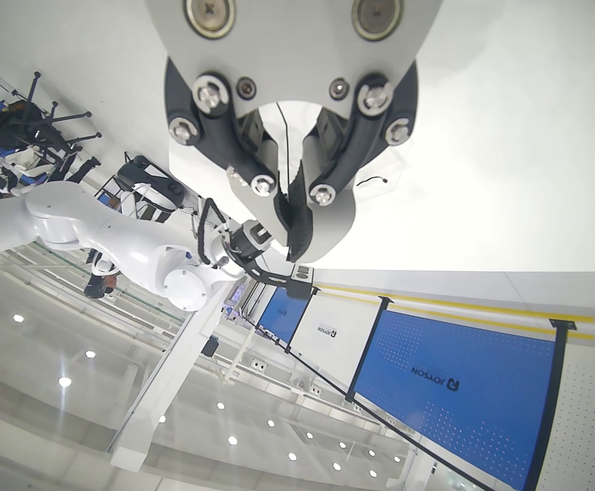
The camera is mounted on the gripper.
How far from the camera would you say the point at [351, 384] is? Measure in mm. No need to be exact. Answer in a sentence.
Along the camera's viewing axis, the point at [351, 384] is 2447 millimeters out.
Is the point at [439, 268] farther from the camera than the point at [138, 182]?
no
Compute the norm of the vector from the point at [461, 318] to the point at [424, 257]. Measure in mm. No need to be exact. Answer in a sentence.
In the real scene, the point at [461, 318] and the point at [424, 257] are separated by 2052 millimeters, point to point.
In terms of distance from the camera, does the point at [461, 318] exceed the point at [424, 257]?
yes
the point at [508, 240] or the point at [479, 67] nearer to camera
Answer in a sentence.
Looking at the point at [508, 240] and the point at [479, 67], what sits nearer the lens is the point at [479, 67].
